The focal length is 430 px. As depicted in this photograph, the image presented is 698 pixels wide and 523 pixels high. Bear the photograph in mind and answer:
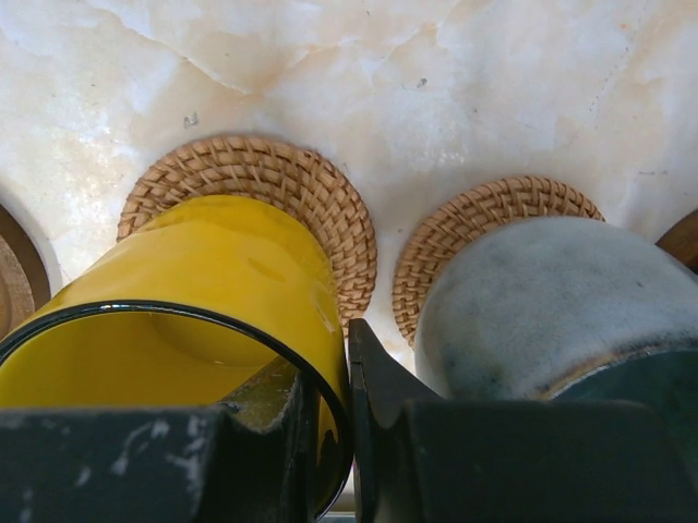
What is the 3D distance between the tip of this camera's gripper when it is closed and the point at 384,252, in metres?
0.047

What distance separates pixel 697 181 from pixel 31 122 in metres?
0.265

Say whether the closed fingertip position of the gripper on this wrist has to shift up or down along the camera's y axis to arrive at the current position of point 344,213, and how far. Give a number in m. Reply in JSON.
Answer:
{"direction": "up", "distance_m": 0.041}

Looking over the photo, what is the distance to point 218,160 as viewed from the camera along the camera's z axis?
16.1 centimetres

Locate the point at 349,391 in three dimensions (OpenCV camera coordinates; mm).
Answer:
(0, 33, 112)

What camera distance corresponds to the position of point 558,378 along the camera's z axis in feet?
0.325

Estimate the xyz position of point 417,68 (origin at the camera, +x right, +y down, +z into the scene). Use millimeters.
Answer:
(25, -71, 154)

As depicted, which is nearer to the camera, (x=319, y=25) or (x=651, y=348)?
(x=651, y=348)

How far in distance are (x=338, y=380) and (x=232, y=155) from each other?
9.7 centimetres

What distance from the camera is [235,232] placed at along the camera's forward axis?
0.128 meters

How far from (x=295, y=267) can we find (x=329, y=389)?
0.044 m

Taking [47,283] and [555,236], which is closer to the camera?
[555,236]

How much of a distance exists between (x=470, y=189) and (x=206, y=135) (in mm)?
106

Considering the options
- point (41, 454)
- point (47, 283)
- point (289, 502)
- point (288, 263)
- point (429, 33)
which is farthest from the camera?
point (47, 283)

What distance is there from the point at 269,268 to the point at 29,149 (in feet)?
0.376

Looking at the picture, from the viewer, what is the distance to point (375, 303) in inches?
7.57

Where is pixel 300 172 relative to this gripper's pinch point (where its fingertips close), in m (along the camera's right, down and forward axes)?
(-0.015, -0.056, 0.015)

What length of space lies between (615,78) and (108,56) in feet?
0.606

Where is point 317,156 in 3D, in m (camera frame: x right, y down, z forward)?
(-0.012, -0.042, 0.163)

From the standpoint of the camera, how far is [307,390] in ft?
0.296

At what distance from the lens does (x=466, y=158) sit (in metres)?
0.169

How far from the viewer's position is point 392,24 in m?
0.148

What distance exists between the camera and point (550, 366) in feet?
0.332

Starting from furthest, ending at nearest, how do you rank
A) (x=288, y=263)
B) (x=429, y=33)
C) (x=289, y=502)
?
(x=429, y=33)
(x=288, y=263)
(x=289, y=502)

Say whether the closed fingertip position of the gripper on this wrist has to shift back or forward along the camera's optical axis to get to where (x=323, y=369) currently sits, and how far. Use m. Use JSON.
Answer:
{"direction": "back", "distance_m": 0.049}

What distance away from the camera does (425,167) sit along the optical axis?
17.0 cm

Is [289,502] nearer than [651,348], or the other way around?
[289,502]
